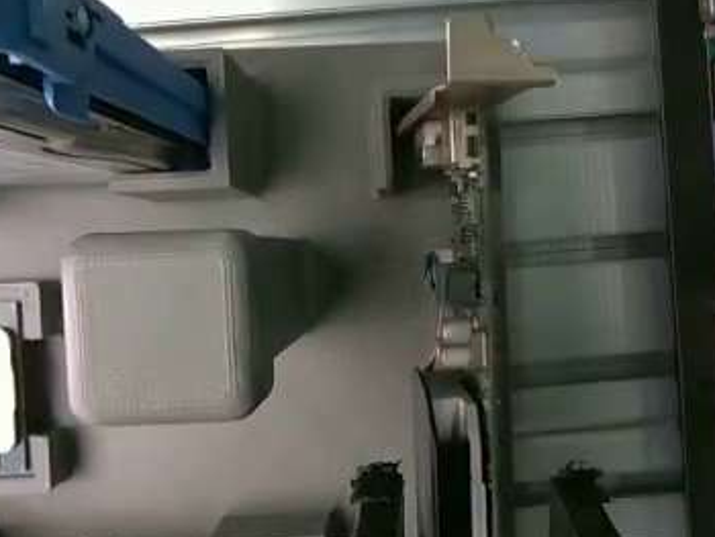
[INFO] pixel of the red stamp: no red stamp visible
[INFO] point (350, 388) depth estimate (centimeters): 26.0
[INFO] closer to camera (point (389, 409) vs the gpu near (452, 476)): gpu near (452, 476)
